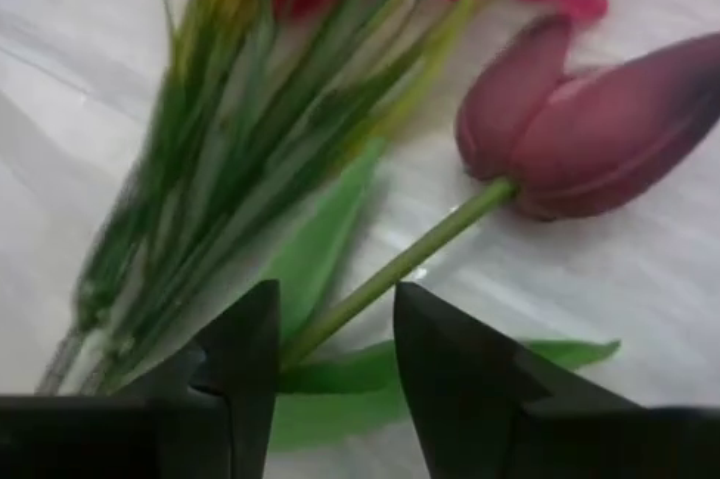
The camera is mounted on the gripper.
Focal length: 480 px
Query: Relative to the gripper, how far over to the left or right is the dark maroon tulip at (602,111) (cm)? Use signs: + is right.
Result: 3.8
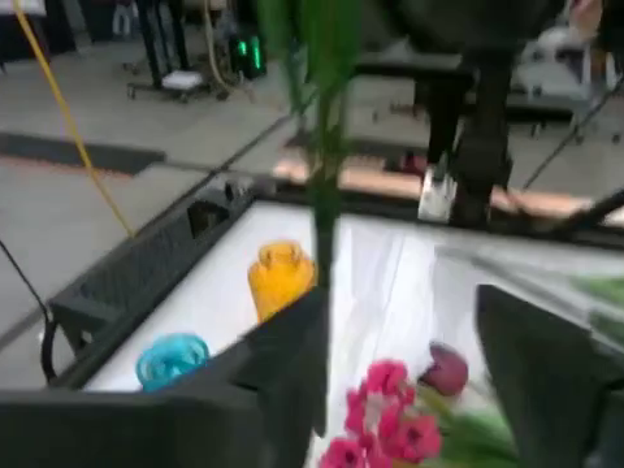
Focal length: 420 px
Query: Relative to the gripper, how far over to the left or right is the yellow vase at (282,274) (cm)? Positive means right.
Result: -9.9
